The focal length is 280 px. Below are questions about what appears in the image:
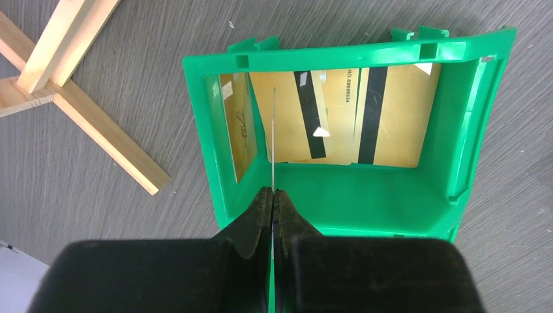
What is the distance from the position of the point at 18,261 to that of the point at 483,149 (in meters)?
0.65

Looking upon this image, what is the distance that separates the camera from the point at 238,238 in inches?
3.13

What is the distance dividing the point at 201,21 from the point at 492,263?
13.43 inches

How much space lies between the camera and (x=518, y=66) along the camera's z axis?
189 millimetres

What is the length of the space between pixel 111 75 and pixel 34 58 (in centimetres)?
5.5

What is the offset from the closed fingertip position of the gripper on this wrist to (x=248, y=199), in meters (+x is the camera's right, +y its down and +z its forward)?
(-0.019, 0.014, 0.068)

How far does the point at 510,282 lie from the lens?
27.4cm

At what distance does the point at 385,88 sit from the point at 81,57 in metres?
0.25

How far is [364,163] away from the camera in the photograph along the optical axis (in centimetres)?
24.1

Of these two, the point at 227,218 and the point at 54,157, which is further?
the point at 54,157

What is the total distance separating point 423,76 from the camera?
0.656ft

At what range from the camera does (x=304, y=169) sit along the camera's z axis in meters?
0.25

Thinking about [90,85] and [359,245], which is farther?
[90,85]

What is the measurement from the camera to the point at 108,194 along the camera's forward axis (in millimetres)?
334

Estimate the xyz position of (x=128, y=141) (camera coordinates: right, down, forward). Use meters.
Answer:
(-0.148, -0.017, 0.282)

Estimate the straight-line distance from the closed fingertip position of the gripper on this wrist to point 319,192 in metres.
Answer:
0.08

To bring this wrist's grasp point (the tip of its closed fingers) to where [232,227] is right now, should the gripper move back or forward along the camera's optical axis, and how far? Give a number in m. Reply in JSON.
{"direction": "back", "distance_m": 0.059}

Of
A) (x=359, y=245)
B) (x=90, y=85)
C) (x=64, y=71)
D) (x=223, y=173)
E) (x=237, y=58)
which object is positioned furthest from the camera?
(x=90, y=85)

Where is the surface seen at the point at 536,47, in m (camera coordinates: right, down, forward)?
(0.170, -0.073, 0.182)

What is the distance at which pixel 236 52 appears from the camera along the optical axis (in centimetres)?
15.0

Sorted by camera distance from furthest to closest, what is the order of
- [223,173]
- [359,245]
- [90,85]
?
[90,85], [223,173], [359,245]

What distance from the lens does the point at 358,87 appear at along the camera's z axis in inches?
8.34

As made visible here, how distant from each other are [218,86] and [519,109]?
0.699ft

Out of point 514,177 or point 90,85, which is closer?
point 514,177

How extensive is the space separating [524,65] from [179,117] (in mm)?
270

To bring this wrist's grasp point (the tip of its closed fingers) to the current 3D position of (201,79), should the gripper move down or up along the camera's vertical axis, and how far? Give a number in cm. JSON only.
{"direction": "up", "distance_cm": 6.2}

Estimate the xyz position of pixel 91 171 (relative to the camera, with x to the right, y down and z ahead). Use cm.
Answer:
(-21.2, 1.5, 32.1)
